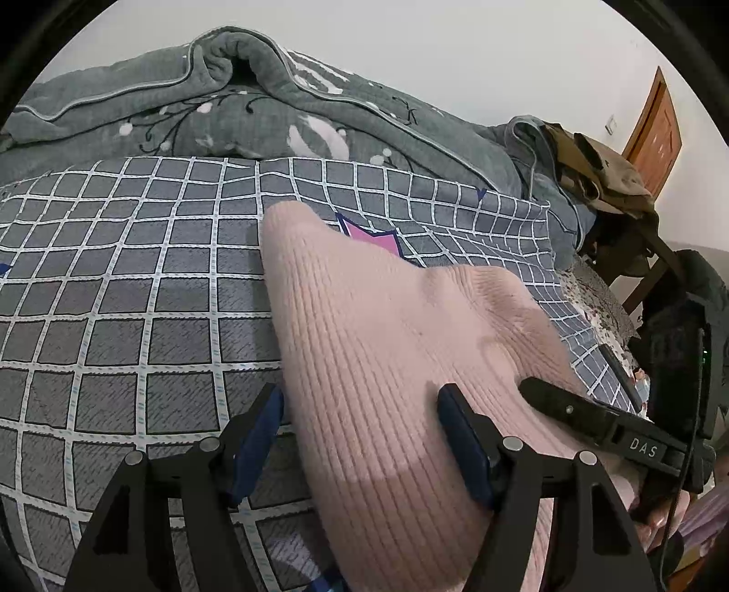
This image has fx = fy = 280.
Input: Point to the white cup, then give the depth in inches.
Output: No white cup in view, so I can't say.
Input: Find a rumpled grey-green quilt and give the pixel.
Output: (237, 104)
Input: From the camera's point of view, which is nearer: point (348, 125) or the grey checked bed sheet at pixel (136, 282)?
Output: Pretty sure it's the grey checked bed sheet at pixel (136, 282).
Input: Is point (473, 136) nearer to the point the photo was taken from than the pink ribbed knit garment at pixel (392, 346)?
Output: nope
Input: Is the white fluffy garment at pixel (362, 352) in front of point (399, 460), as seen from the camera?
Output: This photo doesn't show any white fluffy garment.
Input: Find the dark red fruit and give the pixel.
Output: I don't see any dark red fruit in this image.
